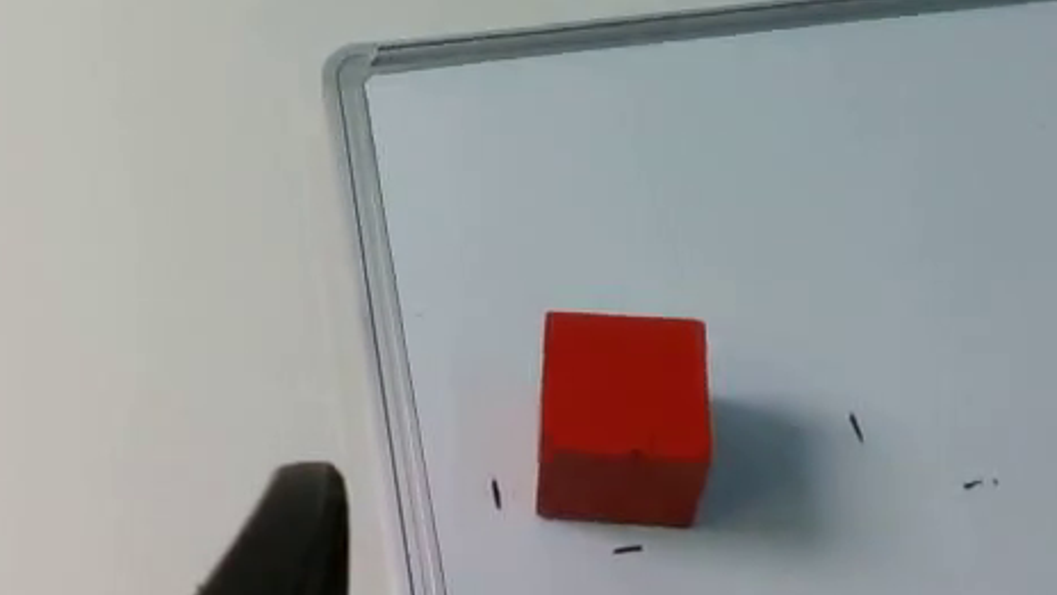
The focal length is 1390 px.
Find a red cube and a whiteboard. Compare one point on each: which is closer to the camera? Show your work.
Red cube: at (623, 395), depth ≈ 41.9 cm
Whiteboard: at (887, 204), depth ≈ 53.2 cm
Compare the depths: 41.9 < 53.2
Closer to the camera: red cube
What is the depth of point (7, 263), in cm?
51.9
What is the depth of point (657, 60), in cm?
58.2
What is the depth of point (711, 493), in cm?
45.6
